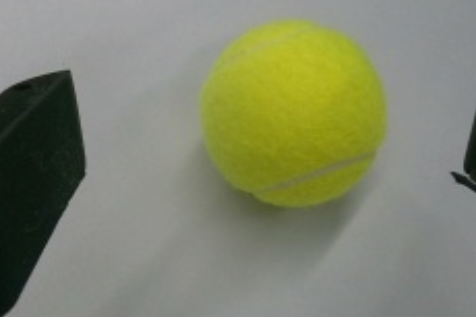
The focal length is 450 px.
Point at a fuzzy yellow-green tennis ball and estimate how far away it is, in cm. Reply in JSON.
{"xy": [292, 106], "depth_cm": 13.4}
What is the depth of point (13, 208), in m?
0.072
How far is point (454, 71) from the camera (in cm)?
24.1
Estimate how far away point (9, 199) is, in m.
0.071
